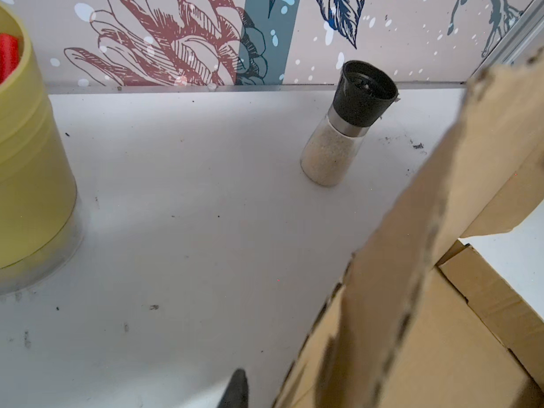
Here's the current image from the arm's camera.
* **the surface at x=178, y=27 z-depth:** 40 centimeters
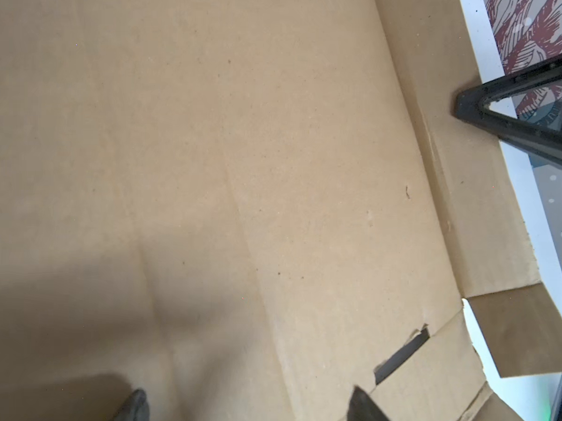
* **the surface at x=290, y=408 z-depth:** 13 centimeters
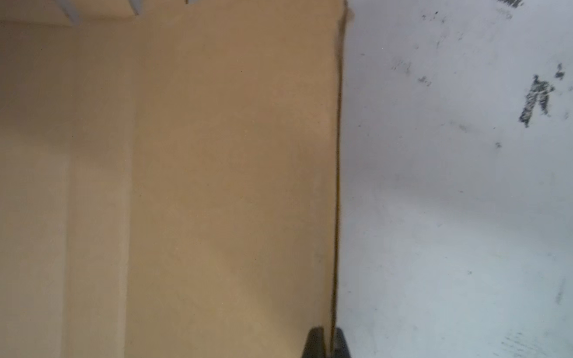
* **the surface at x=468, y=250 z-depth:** 23 centimeters
